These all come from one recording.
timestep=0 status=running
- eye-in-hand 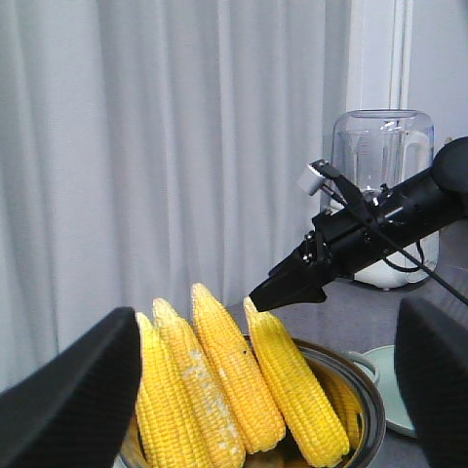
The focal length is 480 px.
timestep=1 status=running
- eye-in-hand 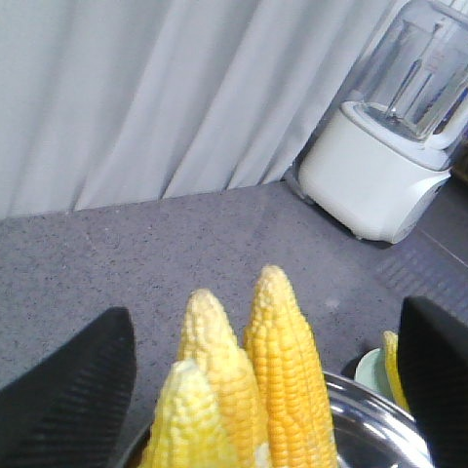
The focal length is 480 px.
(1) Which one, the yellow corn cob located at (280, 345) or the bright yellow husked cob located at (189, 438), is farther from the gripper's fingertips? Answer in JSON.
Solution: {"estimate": "yellow corn cob"}
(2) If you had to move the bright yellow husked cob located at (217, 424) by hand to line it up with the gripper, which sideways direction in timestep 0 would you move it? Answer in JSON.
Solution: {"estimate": "right"}
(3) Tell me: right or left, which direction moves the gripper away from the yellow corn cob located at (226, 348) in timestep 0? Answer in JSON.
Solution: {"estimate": "right"}
